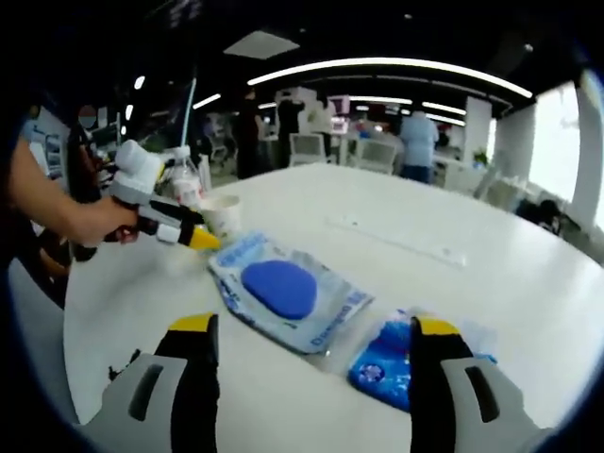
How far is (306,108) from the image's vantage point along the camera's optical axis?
287.4 centimetres

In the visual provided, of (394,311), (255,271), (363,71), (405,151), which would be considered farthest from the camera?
(363,71)

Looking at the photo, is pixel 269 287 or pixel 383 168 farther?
pixel 383 168

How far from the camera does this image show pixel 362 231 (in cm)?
38.3

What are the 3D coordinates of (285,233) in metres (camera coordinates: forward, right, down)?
(0.374, -0.046, 0.007)

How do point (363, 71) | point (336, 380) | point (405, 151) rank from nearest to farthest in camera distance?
point (336, 380)
point (405, 151)
point (363, 71)

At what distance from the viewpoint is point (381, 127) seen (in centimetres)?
268.5

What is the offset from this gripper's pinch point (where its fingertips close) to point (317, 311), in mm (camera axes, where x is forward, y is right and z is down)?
(78, -3, 34)

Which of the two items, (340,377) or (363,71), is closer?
(340,377)

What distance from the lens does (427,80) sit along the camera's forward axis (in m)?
3.278

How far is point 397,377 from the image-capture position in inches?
4.99

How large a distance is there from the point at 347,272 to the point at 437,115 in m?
5.951

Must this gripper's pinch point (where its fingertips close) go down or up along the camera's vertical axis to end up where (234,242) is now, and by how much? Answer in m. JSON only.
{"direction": "up", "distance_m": 0.035}

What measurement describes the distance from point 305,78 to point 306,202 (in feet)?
18.463

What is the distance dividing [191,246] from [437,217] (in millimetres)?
550

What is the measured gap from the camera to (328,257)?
31.0 centimetres

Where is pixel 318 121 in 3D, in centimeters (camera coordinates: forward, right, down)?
(288.2, 13.4, -174.7)

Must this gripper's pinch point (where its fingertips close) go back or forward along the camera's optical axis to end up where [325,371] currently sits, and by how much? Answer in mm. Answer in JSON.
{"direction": "forward", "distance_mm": 22}

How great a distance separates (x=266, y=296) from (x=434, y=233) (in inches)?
14.44

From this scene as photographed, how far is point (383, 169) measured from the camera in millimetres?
2322

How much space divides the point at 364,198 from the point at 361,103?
5.445 meters

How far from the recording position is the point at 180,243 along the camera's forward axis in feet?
0.766

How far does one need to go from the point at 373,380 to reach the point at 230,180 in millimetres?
3895

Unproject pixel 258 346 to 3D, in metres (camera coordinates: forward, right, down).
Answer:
(0.171, -0.052, 0.117)

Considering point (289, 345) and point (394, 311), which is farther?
point (394, 311)

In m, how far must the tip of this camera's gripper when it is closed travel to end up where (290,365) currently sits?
0.082

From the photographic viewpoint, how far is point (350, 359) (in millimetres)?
161
